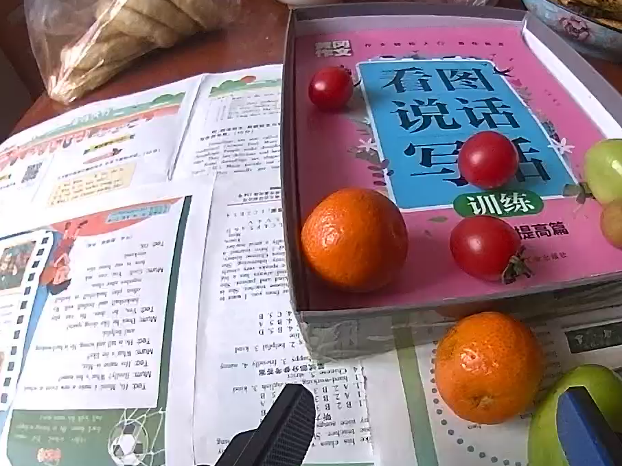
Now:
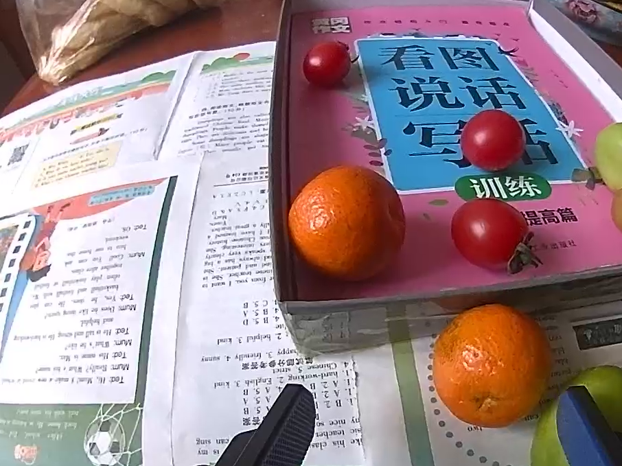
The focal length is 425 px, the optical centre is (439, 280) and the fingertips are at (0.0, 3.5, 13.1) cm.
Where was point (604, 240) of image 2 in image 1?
[593, 251]
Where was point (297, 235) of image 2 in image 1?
[310, 251]
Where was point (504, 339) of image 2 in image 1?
[499, 342]
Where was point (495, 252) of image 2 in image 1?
[490, 264]
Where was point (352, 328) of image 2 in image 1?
[361, 335]
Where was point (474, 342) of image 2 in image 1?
[472, 345]
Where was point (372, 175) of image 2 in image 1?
[377, 196]
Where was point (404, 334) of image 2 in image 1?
[408, 341]
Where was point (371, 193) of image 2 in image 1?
[376, 213]
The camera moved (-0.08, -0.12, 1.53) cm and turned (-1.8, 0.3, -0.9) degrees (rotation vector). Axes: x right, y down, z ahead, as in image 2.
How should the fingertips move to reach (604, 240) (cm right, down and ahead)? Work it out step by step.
In image 1: (593, 251)
Lens distortion: too large to triangulate
Estimated depth: about 19.7 cm
Right of the camera: about 8.1 cm
Down from the camera: about -2.0 cm
Offset = (right, down, depth) - fingertips = (8.1, -2.0, 19.7) - (0.0, 3.5, 13.1) = (8.1, -5.5, 6.6) cm
Between the fingers? no
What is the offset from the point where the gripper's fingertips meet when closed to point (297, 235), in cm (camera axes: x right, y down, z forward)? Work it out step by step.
In image 1: (310, 251)
Lens distortion: too large to triangulate
Estimated depth: about 13.9 cm
Right of the camera: about -4.9 cm
Down from the camera: about -1.6 cm
Offset = (right, down, depth) - fingertips = (-4.9, -1.6, 13.9) - (0.0, 3.5, 13.1) = (-4.9, -5.1, 0.8) cm
Between the fingers? no
